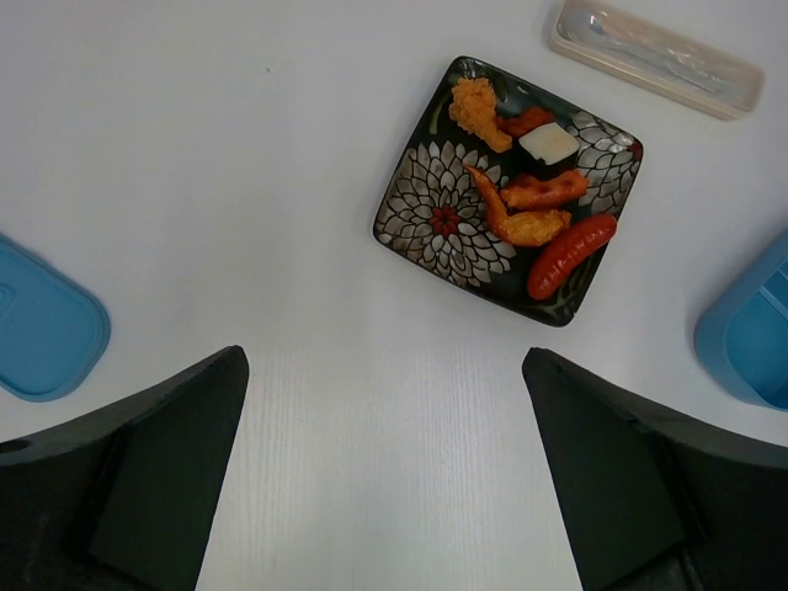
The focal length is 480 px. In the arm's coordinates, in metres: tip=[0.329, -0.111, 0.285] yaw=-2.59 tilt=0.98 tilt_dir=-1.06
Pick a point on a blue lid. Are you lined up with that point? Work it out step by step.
Blue lid: pixel (53, 323)
Going straight down, the gripper lands at: (372, 356)
Offset right in the picture ≈ -0.271 m
Offset up in the picture ≈ 0.023 m
Picture right, in the arm's axes = (cos(yaw), sin(yaw)) = (cos(-2.59), sin(-2.59)) = (-0.852, -0.524)
Picture up, in the arm's axes = (-sin(yaw), cos(yaw)) = (0.524, -0.852)
Move = offset right × picture right + offset up × picture up = -0.271 × (-0.852, -0.524) + 0.023 × (0.524, -0.852) = (0.243, 0.122) m
New position = tip + move = (0.329, -0.111) + (0.243, 0.122) = (0.572, 0.011) m
Distance to move = √(0.243² + 0.122²) = 0.272 m
Lined up (within 0.02 m)? 0.272 ≥ 0.02, so no
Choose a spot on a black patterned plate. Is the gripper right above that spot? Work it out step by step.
Black patterned plate: pixel (431, 222)
Going straight down, the gripper lands at: (372, 356)
Offset right in the picture ≈ 0.049 m
Offset up in the picture ≈ 0.118 m
Picture right, in the arm's axes = (cos(yaw), sin(yaw)) = (cos(-2.59), sin(-2.59)) = (-0.852, -0.524)
Picture up, in the arm's axes = (-sin(yaw), cos(yaw)) = (0.524, -0.852)
Move = offset right × picture right + offset up × picture up = 0.049 × (-0.852, -0.524) + 0.118 × (0.524, -0.852) = (0.020, -0.126) m
New position = tip + move = (0.329, -0.111) + (0.020, -0.126) = (0.349, -0.237) m
Distance to move = √(0.020² + (-0.126)²) = 0.128 m
Lined up (within 0.02 m)? 0.128 ≥ 0.02, so no
